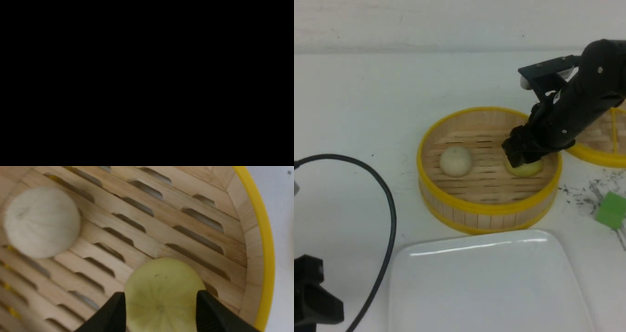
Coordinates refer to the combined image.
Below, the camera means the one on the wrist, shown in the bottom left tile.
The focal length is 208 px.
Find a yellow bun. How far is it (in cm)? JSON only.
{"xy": [163, 285], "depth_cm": 12.6}
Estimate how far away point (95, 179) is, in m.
0.18
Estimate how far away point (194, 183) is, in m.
0.17
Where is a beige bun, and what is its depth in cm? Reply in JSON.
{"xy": [41, 221], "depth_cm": 14.9}
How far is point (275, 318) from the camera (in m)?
0.17
